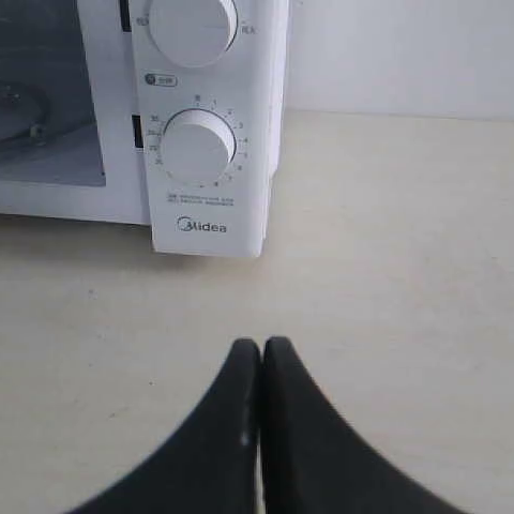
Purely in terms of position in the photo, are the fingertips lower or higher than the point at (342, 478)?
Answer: Higher.
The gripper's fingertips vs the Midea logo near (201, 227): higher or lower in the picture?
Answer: Lower.
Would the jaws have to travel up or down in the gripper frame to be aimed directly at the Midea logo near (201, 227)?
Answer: Down.
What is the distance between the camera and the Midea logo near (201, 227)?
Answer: 14.6 in.
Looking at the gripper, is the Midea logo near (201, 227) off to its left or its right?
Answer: Left.
